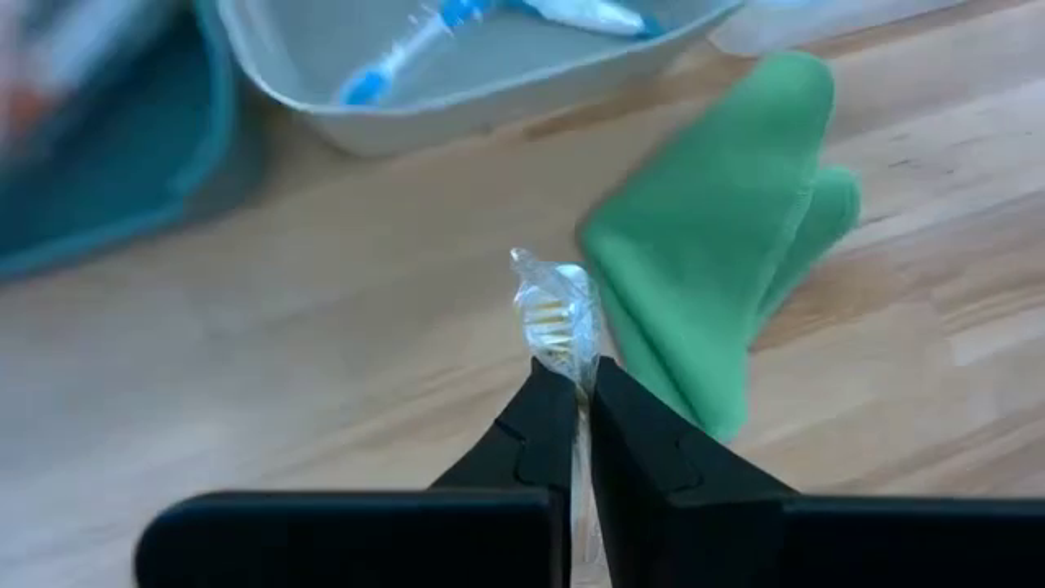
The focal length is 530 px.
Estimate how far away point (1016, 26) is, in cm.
29.8
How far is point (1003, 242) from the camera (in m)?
0.292
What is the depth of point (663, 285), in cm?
25.4
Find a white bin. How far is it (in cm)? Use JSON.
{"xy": [520, 49], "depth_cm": 25.5}
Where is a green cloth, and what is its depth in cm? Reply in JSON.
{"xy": [712, 231], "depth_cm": 25.1}
